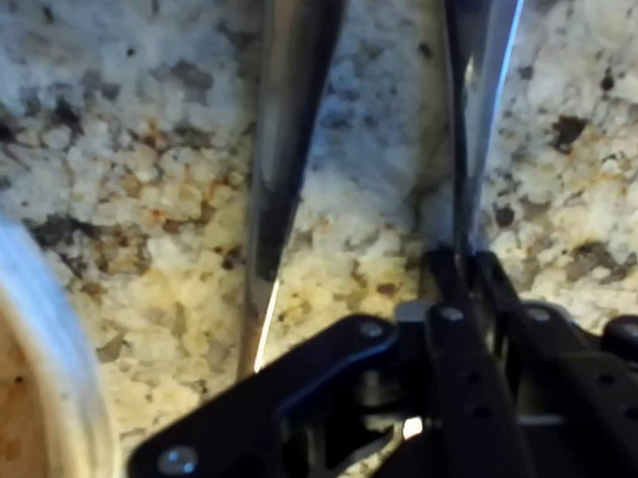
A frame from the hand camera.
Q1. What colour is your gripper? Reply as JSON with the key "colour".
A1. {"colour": "black"}

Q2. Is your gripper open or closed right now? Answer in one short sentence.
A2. My gripper is closed around a slim metal piece.

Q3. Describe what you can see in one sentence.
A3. A black gripper holds a slim, shiny metal piece above a speckled stone-like surface, with another long metal piece beside it and part of a pale, rounded rim at the lower left.

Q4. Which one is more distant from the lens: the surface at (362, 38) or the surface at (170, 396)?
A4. The surface at (170, 396).

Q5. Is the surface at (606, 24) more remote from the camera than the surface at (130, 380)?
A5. No.

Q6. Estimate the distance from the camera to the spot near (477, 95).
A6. About 145mm.

